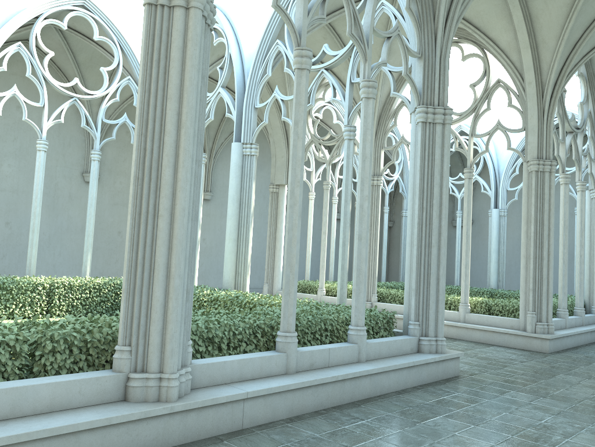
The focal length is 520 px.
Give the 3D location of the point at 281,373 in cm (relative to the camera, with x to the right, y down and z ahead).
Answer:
(-17, 164, 563)

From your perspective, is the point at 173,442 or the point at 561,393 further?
the point at 561,393

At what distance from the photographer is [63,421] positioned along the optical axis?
3741mm

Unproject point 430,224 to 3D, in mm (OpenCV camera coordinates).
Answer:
(2016, 22, 7790)

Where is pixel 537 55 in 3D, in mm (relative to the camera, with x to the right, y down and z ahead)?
(5175, -3610, 11098)

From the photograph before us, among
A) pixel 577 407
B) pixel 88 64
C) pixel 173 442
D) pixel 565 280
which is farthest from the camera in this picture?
pixel 88 64

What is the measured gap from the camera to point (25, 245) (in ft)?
51.1

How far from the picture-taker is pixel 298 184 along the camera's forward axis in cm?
587

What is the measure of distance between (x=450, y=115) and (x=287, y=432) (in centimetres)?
533

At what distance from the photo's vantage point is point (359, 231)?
675 centimetres

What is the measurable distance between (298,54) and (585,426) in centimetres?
518

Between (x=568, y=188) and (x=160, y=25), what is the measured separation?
36.5 feet

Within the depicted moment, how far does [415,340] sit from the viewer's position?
756 cm

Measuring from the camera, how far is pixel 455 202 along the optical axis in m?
26.2

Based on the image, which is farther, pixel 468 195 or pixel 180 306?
pixel 468 195

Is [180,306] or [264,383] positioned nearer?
[180,306]

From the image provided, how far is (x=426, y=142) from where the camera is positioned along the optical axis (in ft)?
25.8

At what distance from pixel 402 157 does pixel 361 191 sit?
16478 mm

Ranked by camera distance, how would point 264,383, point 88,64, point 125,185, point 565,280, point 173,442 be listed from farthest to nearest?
1. point 125,185
2. point 88,64
3. point 565,280
4. point 264,383
5. point 173,442

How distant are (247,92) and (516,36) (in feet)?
19.5

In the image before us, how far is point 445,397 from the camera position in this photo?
21.2 feet

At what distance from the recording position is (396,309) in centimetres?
1356

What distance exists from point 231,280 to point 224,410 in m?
6.25
